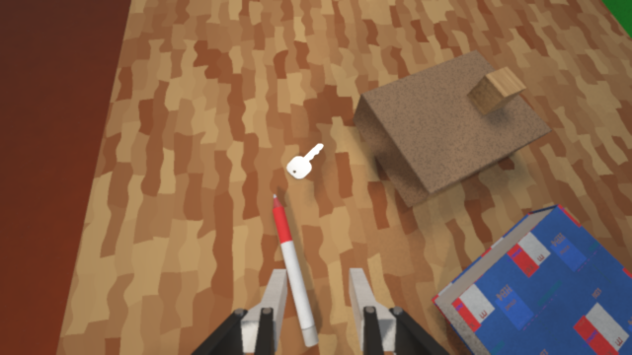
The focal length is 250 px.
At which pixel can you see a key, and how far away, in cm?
(302, 164), 26.9 cm

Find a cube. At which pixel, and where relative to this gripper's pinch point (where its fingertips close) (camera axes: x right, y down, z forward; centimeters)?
(496, 90), offset (16.5, -15.6, 5.0)

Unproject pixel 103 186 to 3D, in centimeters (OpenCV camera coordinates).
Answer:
(-21.5, 0.9, 25.1)

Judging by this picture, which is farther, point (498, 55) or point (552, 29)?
point (552, 29)

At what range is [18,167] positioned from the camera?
3.189 ft

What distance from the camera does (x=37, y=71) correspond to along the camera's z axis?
114.0cm

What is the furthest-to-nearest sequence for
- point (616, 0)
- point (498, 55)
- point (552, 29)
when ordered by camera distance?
point (616, 0) > point (552, 29) > point (498, 55)

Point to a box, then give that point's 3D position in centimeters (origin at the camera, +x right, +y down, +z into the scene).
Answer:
(440, 127), at (12.2, -4.9, 24.3)

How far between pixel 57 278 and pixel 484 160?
1.249 meters

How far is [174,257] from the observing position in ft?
0.757

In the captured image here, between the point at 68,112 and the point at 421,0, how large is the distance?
4.621 feet

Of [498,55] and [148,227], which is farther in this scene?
[498,55]

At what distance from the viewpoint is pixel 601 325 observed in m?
0.199

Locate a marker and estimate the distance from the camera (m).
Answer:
(294, 275), 0.220 m

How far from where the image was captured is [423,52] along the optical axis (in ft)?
1.133

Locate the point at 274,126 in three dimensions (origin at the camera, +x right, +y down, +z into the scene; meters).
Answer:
(-0.049, -0.059, 0.288)

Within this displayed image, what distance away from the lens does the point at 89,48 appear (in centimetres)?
120.5

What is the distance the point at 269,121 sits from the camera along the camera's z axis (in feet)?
0.953

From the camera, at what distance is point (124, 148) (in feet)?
0.879

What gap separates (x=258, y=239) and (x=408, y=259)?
0.148m

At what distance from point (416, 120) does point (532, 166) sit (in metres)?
0.165
